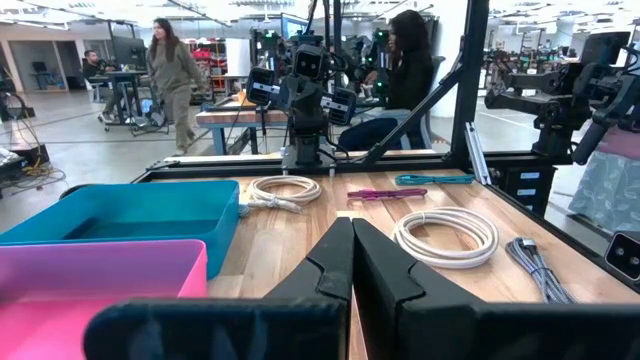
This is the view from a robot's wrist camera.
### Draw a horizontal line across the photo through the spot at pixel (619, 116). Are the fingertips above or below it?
below

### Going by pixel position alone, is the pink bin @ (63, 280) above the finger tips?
no

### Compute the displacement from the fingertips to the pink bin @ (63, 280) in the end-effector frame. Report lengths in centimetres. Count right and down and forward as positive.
[-28.3, +15.6, +18.4]

